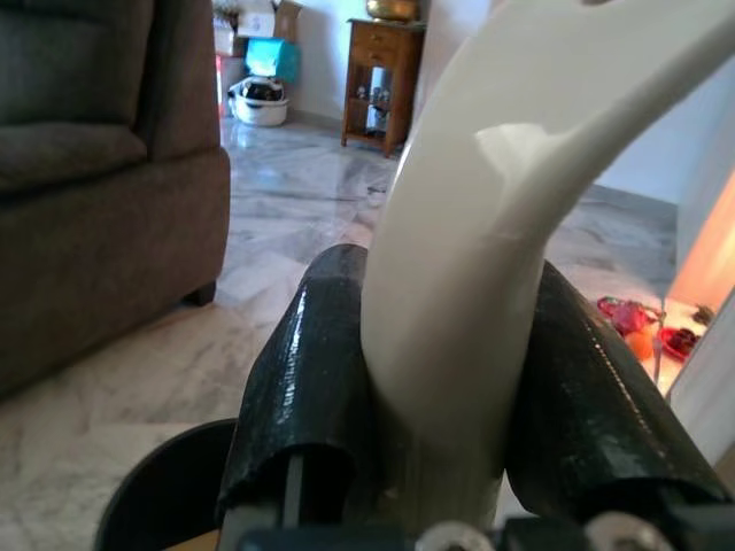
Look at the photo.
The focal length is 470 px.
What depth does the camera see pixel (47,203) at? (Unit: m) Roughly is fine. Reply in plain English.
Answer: The z-distance from the camera to pixel (47,203) is 0.81 m.
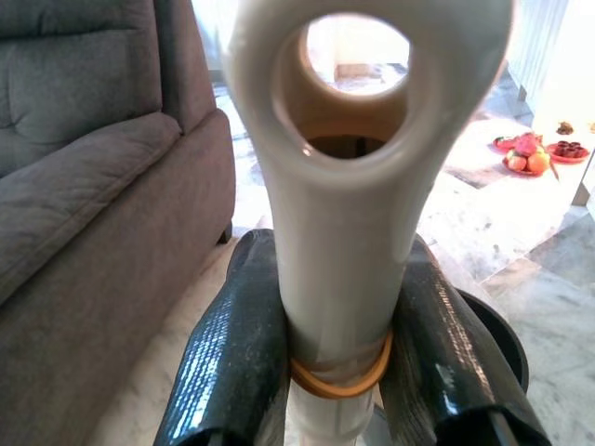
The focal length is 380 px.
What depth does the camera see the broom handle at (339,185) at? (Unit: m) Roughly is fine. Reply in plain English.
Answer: The z-distance from the camera to the broom handle at (339,185) is 0.06 m.
